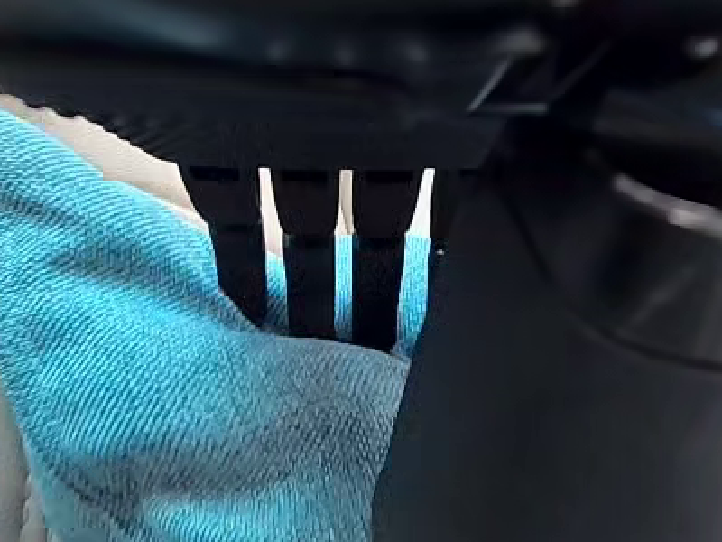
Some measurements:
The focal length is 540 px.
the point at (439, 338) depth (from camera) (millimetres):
63
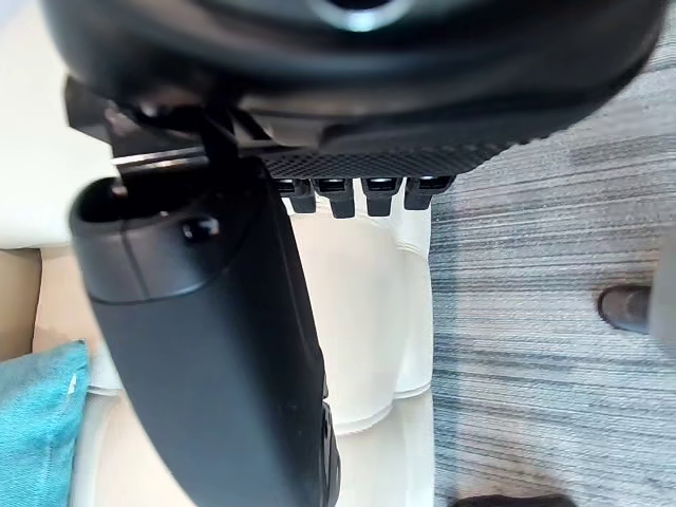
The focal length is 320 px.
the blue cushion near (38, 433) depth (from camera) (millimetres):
347
